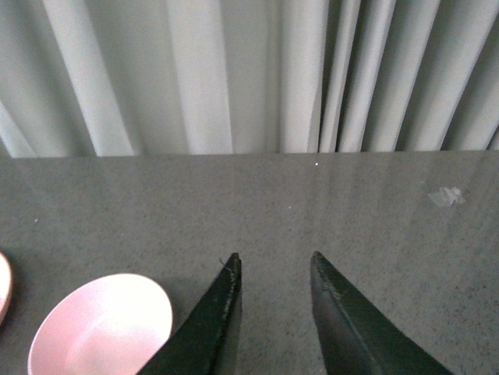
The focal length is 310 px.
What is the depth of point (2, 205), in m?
0.50
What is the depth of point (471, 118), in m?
0.57
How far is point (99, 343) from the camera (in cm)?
30.7
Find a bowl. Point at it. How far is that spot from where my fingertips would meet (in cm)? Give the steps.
Where the fingertips would meet: at (274, 261), depth ≈ 10.0 cm
Bowl: at (111, 324), depth ≈ 32.2 cm
Forward = object depth - fingertip depth = 32.2 - 10.0 = 22.2 cm
Right of the fingertips ≈ -15.2 cm
Down from the fingertips ≈ 11.7 cm
Straight-line distance = √(forward² + right² + down²) = √(22.2² + (-15.2)² + 11.7²) = 29.3 cm
